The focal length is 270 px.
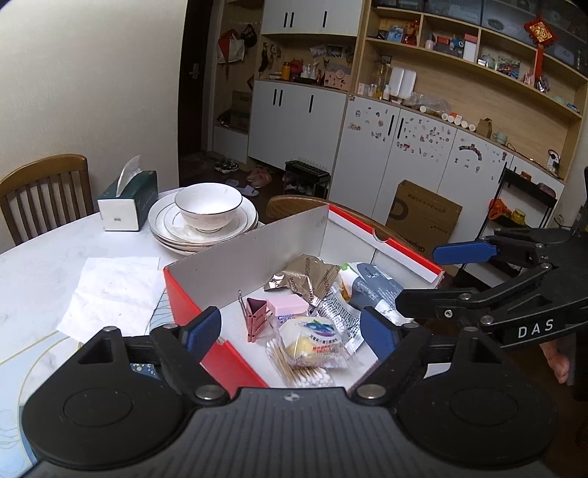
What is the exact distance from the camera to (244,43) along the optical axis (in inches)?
92.80

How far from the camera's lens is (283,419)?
0.167 ft

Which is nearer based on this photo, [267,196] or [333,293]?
[333,293]

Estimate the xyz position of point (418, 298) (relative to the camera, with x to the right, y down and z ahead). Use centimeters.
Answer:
(7.8, 3.2, 15.3)

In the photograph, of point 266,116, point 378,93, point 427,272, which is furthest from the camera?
point 266,116

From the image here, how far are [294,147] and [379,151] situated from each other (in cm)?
76.9

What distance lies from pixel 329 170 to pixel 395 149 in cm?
58.6

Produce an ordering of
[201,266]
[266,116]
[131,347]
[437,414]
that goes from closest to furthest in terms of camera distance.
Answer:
[437,414]
[131,347]
[201,266]
[266,116]

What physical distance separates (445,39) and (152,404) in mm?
2213

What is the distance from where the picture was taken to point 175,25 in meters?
0.863

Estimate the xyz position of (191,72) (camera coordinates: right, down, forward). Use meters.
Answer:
(-1.075, -1.876, 2.419)

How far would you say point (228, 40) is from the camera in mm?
2268

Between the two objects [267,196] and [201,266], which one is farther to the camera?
[267,196]

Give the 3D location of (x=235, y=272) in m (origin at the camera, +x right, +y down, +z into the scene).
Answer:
(-0.072, 0.036, 0.356)

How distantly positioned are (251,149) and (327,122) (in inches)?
36.03

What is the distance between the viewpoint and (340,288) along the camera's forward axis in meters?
0.366

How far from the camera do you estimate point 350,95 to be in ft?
5.766

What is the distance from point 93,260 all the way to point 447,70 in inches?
86.81

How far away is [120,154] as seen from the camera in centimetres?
103.1

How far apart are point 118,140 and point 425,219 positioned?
1.769 meters

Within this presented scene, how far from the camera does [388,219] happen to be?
5.731 ft

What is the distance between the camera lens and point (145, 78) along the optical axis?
928 mm

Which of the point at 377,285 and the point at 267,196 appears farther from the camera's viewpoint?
the point at 267,196
